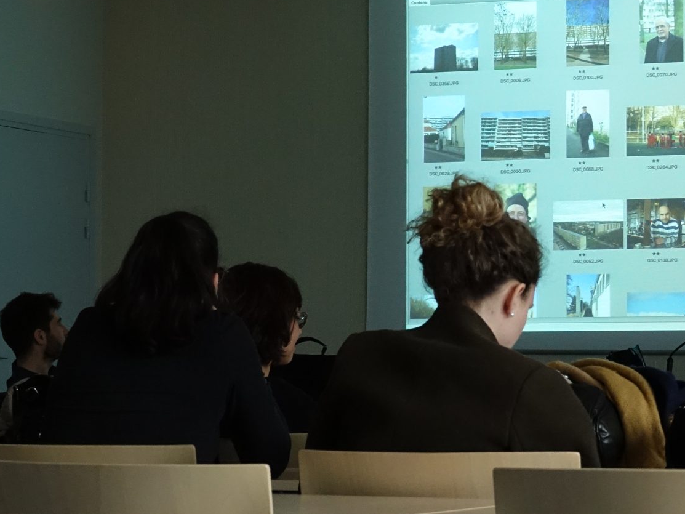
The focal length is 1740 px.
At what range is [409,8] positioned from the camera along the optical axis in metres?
8.33

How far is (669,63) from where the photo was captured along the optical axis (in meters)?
7.93

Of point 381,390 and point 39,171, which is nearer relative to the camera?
point 381,390

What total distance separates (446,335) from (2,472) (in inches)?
41.2

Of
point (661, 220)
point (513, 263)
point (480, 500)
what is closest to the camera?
point (480, 500)

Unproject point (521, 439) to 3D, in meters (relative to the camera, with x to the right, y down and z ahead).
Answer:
(0.28, 0.29, 2.74)

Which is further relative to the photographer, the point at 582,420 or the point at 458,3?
the point at 458,3

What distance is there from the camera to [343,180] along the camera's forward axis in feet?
28.1

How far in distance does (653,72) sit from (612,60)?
19cm

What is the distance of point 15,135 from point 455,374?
587 cm

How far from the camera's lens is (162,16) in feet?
29.3

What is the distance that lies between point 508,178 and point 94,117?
2220 millimetres

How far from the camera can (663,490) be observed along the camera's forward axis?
5.64 feet

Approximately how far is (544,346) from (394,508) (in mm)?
5971

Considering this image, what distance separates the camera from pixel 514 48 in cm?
813

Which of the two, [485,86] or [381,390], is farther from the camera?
[485,86]

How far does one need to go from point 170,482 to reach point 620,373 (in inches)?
54.1

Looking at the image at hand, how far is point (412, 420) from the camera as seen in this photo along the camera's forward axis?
280 centimetres

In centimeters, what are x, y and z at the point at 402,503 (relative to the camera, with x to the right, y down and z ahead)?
(8, 33, 236)

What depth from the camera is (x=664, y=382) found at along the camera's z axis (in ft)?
10.9

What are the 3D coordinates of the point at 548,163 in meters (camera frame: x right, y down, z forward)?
(0.95, -0.43, 8.09)

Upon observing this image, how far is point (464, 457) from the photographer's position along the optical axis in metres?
2.46

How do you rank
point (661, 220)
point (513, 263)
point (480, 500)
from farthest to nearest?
1. point (661, 220)
2. point (513, 263)
3. point (480, 500)
